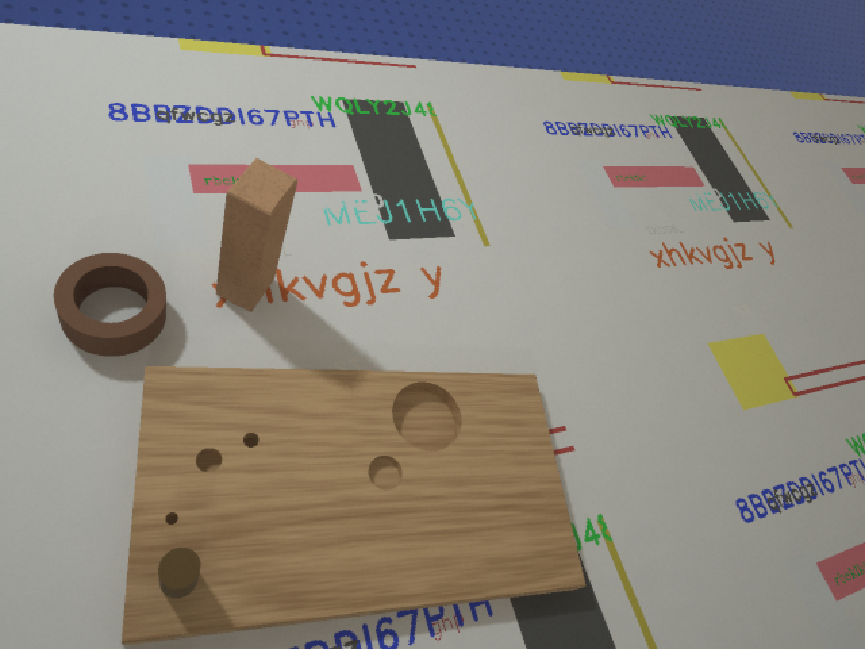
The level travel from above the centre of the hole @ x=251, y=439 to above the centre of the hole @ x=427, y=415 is 0.091 metres.
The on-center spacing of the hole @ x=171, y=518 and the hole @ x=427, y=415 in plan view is 0.131 metres.
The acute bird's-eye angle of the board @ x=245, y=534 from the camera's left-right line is 8°.
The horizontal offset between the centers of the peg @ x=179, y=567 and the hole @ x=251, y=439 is 0.065 metres.
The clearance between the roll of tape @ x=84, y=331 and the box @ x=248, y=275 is 0.026 metres.
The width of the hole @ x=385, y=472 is 0.017 metres.
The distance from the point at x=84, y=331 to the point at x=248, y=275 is 0.077 metres.
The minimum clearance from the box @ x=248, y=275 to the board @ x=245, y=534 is 0.039 metres.
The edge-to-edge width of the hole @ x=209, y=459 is 0.011 metres.
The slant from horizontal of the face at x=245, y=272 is 90°.
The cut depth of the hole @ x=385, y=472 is 0.005 metres.
